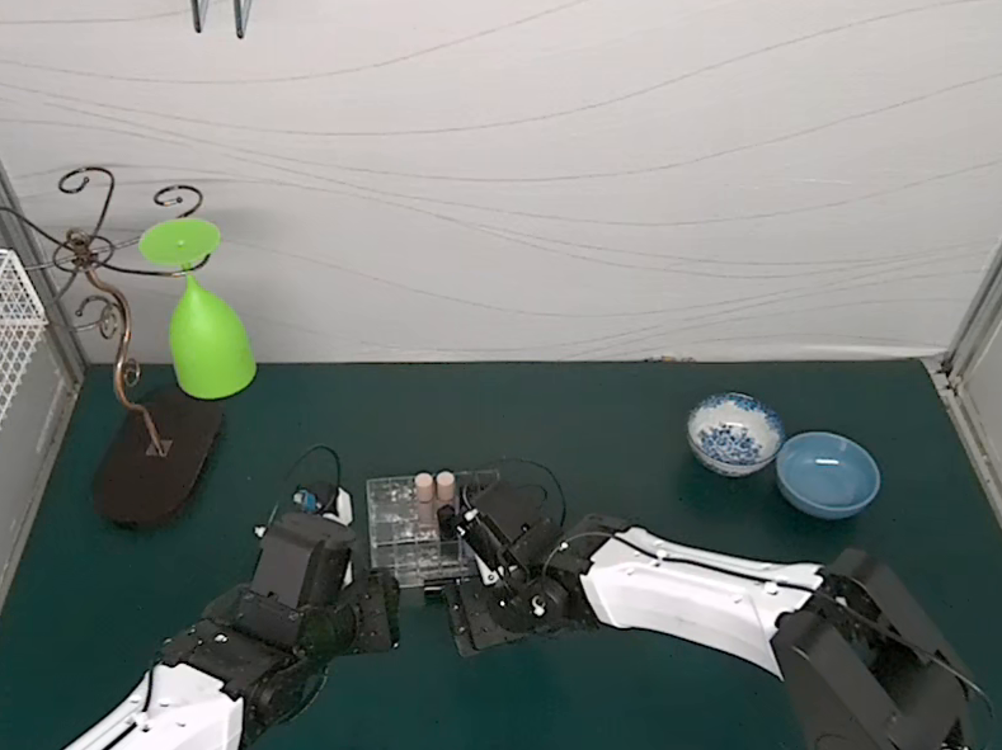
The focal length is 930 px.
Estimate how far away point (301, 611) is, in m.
0.645
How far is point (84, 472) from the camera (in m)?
1.120
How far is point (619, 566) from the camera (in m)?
0.677
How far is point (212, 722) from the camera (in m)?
0.566
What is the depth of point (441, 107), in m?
0.981
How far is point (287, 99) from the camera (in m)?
0.991
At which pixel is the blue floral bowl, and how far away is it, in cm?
(733, 434), 114.6 cm
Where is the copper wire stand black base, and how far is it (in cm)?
(155, 461), 111.4 cm
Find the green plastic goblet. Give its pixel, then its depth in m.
(213, 358), 0.938 m
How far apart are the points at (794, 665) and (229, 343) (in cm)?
64.5
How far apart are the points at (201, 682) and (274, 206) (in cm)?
66.2
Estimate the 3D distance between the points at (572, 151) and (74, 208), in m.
0.531
